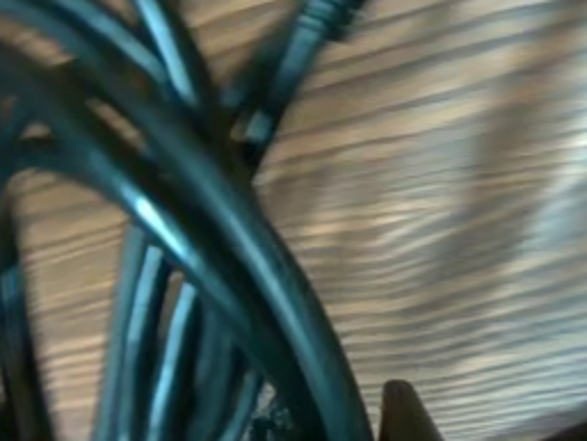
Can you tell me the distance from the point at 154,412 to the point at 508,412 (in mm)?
117

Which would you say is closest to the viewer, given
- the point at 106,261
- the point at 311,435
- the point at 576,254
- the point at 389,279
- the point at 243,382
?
the point at 311,435

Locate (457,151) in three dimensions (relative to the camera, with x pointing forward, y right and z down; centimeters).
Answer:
(18.3, 4.2, -1.7)

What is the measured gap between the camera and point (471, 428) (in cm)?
19.7

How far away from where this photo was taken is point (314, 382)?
0.08m

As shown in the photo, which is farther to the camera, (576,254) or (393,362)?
(393,362)

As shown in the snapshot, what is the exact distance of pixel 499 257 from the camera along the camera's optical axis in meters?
0.18

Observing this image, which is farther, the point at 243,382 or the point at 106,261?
the point at 106,261

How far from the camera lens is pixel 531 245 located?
17.8 centimetres

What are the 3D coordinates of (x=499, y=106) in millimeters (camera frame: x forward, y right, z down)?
(174, 50, -28)

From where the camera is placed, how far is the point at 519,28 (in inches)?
6.61

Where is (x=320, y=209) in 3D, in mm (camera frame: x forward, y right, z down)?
(207, 8, -3)

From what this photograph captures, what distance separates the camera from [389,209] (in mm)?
196

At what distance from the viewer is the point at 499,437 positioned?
7.60 inches

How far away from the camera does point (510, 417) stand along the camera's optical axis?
7.49 inches

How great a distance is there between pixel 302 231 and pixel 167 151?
0.13 meters

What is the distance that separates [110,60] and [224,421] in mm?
51

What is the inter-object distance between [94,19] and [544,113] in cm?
11.2

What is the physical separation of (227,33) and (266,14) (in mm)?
14

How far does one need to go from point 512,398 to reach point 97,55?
0.461 feet

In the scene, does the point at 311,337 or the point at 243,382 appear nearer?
the point at 311,337

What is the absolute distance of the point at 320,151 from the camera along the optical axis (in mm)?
203

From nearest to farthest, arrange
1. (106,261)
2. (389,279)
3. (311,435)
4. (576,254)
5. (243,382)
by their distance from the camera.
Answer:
(311,435) → (243,382) → (576,254) → (389,279) → (106,261)
